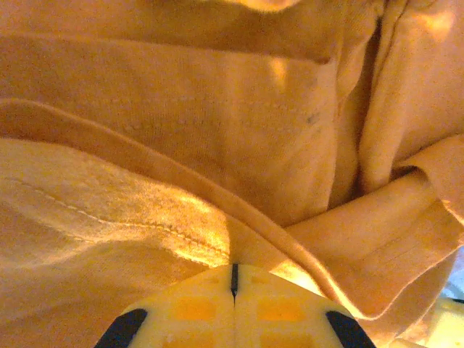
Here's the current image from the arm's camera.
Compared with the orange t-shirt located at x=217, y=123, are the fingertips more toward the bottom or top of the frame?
The fingertips are closer to the bottom edge than the orange t-shirt located at x=217, y=123.
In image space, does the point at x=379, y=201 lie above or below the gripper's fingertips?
The point at x=379, y=201 appears above the gripper's fingertips in the picture.
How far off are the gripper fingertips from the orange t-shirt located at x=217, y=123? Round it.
It measures 5 centimetres.
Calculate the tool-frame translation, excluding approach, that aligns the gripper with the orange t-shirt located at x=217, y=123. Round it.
Move 1 centimetre left and 4 centimetres up.
